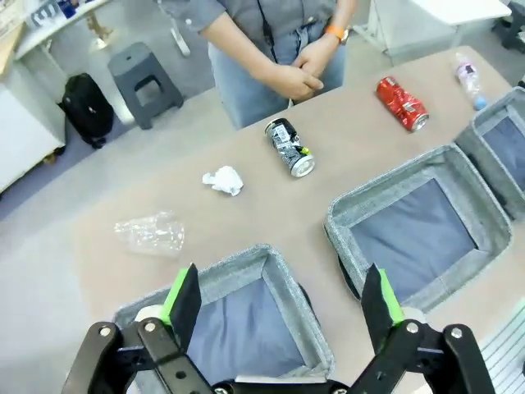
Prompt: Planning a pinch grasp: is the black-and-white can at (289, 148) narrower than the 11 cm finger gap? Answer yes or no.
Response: Yes.

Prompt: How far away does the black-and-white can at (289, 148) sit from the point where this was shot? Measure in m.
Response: Measured from the camera, the black-and-white can at (289, 148) is 0.533 m away.

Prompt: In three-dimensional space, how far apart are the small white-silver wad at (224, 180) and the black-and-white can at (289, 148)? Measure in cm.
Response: A straight line from the small white-silver wad at (224, 180) to the black-and-white can at (289, 148) would be 13.1 cm long.

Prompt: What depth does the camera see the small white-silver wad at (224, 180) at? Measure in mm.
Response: The small white-silver wad at (224, 180) sits 519 mm from the camera.

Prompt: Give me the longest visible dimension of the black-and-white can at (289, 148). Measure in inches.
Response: Lengthwise, the black-and-white can at (289, 148) comes in at around 4.7 in.

